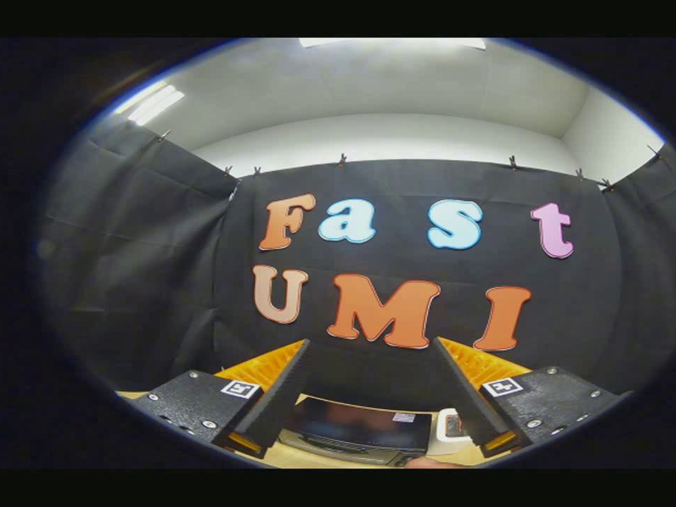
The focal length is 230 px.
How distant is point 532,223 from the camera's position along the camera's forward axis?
2.392ft

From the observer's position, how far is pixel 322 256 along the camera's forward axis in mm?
1066

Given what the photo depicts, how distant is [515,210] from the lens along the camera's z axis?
2.536 feet

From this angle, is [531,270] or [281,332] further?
[281,332]

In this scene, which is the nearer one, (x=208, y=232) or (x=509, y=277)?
(x=509, y=277)

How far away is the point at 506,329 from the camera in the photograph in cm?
67.9

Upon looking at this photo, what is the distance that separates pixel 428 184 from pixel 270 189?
909 mm

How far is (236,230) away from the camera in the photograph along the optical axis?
135.1 cm

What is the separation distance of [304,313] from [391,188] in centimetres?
77.8

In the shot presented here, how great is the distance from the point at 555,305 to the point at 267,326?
4.523 ft

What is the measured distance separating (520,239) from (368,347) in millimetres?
833

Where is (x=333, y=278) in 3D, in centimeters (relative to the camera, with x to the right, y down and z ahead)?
(-2.2, 12.6, 101.6)

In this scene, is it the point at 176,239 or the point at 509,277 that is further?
the point at 176,239

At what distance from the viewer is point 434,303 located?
0.821m

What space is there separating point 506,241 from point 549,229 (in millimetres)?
250

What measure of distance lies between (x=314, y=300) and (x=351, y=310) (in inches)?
7.21

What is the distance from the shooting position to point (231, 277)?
4.231ft

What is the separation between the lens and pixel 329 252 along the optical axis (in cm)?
105.6

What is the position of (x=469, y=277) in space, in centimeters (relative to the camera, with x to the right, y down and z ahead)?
(50.9, 10.7, 79.3)

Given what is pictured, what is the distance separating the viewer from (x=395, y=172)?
3.386 feet

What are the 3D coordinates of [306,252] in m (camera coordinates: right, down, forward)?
(-0.152, -0.007, 1.106)
